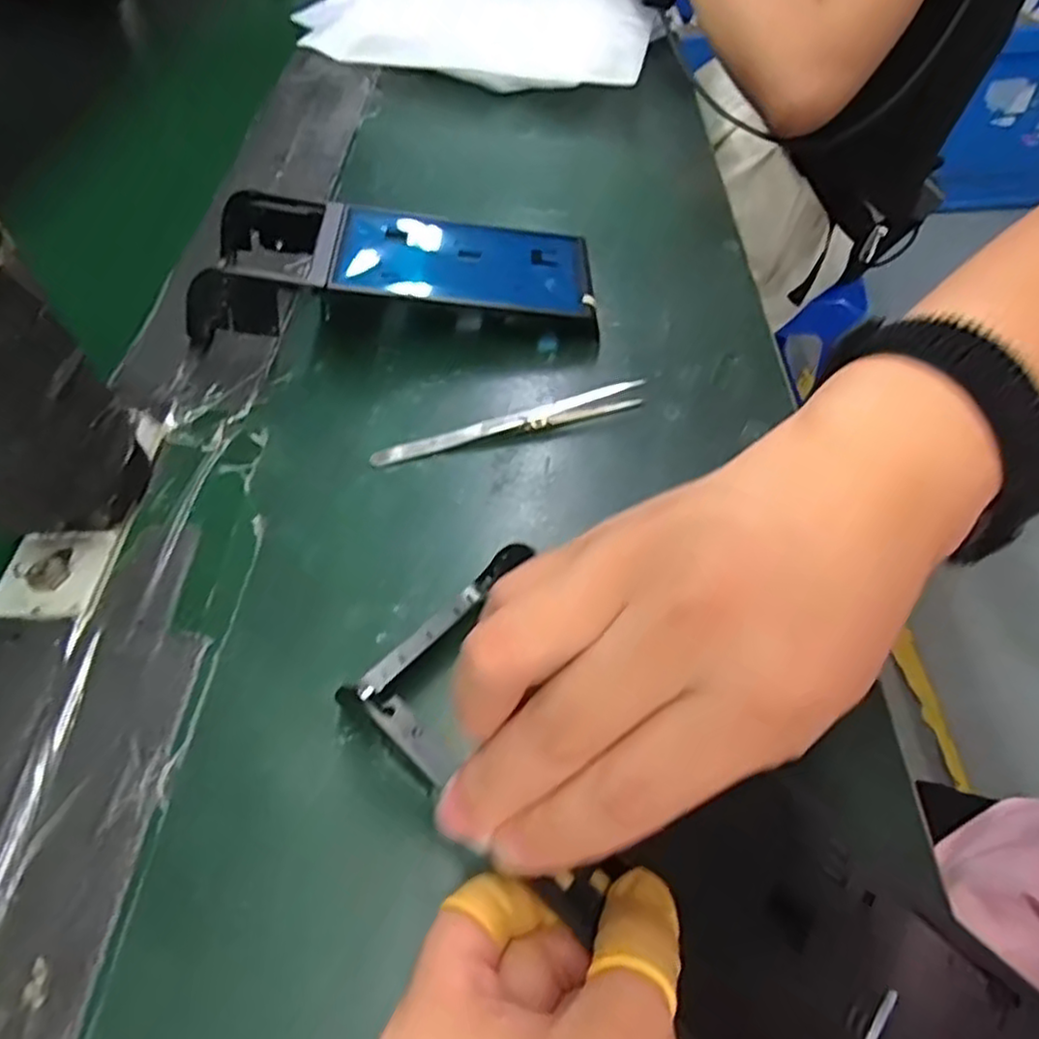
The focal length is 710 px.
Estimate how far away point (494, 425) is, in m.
0.328
